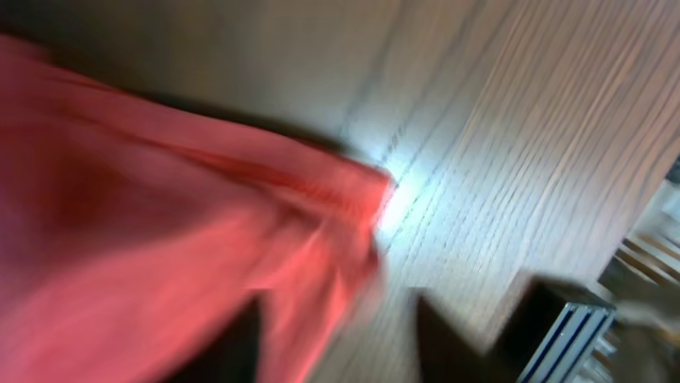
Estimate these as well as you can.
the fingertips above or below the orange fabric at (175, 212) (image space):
below
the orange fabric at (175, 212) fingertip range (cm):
6.4
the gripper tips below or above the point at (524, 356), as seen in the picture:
above
